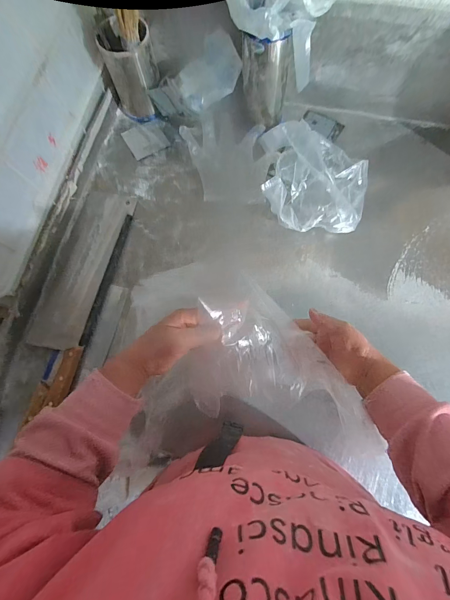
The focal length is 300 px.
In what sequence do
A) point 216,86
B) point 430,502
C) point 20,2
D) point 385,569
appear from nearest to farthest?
point 385,569 → point 430,502 → point 20,2 → point 216,86

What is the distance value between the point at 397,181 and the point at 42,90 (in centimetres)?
71.6

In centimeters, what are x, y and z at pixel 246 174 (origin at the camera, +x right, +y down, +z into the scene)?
(4.7, -27.0, 64.2)

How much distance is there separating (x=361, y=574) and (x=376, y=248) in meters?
0.561

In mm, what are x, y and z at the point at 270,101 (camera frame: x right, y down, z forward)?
(95, -417, 626)

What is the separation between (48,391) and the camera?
52.5 cm

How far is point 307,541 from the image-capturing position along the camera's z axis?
19.7 centimetres

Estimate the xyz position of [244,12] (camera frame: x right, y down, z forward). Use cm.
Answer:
(3.0, -44.1, 45.8)

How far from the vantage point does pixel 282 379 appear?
395 mm

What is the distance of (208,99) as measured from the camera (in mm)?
632

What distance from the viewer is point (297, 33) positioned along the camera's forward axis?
18.76 inches

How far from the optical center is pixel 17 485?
10.98 inches

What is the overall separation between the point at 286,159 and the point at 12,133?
1.671 ft

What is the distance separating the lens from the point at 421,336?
0.552 meters

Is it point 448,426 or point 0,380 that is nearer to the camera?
point 448,426

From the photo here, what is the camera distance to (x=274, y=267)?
1.953ft

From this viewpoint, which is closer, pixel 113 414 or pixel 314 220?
pixel 113 414

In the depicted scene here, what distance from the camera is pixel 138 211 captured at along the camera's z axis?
2.122ft

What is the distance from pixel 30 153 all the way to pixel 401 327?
2.451ft

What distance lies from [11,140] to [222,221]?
384 mm

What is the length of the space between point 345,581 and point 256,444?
23.6cm

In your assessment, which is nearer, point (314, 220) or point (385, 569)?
point (385, 569)

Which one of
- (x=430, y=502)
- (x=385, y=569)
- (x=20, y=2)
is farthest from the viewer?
(x=20, y=2)
